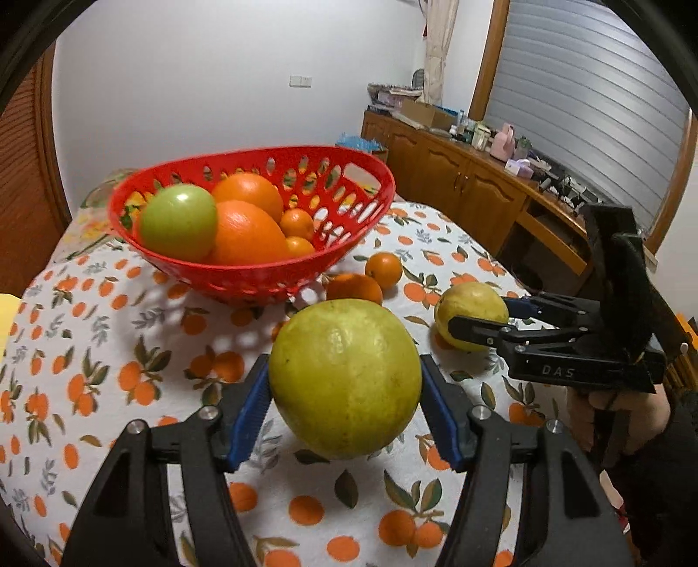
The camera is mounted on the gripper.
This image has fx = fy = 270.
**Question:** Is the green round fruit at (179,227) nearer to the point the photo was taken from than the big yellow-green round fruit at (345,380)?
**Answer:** no

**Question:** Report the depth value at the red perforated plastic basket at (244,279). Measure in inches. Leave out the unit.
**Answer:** 5.6

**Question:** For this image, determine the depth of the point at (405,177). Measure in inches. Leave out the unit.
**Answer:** 66.7

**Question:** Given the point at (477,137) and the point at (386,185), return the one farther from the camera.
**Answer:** point at (477,137)

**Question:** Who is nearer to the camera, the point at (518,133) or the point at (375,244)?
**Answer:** point at (375,244)

